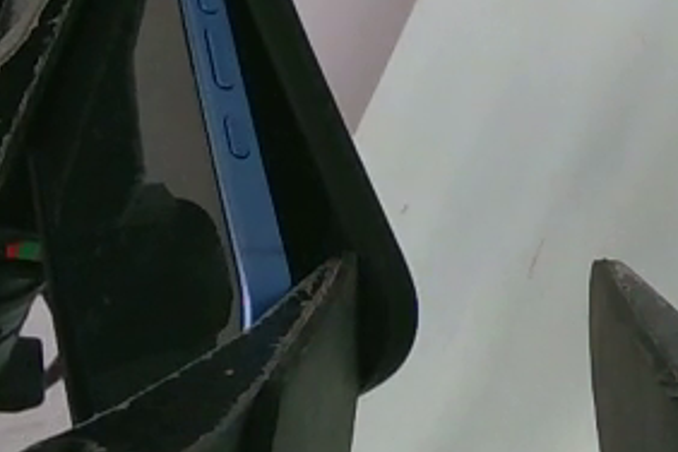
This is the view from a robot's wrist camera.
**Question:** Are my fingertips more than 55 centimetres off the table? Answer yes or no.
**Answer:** no

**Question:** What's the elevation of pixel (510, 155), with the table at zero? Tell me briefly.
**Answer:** Its height is 0.0 centimetres.

